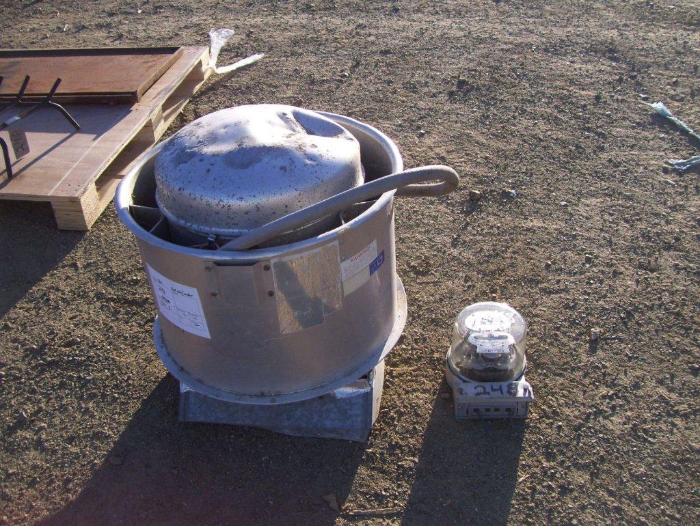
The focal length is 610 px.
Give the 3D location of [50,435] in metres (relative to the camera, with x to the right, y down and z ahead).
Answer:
(-1.18, 0.68, 2.40)

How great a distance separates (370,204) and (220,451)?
3.61 ft

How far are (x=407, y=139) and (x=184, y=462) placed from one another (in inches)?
104

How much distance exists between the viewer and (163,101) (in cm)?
412

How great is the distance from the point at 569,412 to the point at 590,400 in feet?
0.38

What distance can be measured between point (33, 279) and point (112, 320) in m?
0.58

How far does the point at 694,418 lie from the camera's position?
7.74 ft

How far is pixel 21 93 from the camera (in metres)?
3.82

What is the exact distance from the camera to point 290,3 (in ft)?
20.6

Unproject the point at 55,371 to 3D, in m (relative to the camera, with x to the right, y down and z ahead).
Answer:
(-1.28, 0.47, 2.65)

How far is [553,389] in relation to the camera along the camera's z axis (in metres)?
2.50

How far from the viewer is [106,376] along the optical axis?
2.62 metres

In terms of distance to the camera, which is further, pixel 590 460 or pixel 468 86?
pixel 468 86

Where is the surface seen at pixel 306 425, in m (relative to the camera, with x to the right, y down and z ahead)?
(-0.16, 0.60, 2.26)

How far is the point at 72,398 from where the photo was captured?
2.54m

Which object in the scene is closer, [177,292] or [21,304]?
[177,292]

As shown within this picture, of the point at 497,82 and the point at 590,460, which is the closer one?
the point at 590,460

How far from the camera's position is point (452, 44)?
17.3 ft

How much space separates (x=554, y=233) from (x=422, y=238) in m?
0.71

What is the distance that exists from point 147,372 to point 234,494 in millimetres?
744

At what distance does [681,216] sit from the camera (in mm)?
3379

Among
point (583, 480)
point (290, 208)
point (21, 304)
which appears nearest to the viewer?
point (290, 208)

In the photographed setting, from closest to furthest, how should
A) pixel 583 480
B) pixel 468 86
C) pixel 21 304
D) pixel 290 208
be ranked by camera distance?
pixel 290 208 → pixel 583 480 → pixel 21 304 → pixel 468 86
